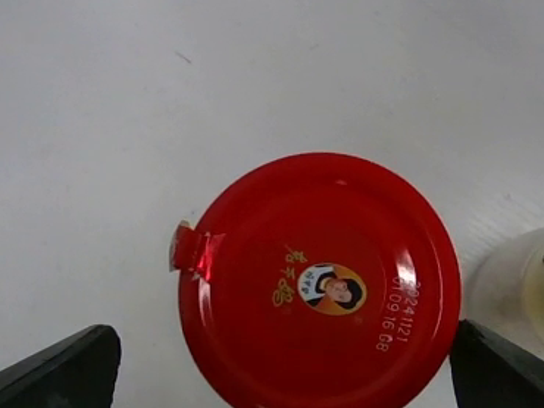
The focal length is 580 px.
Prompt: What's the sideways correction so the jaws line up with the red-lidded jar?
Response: Right: 9 mm.

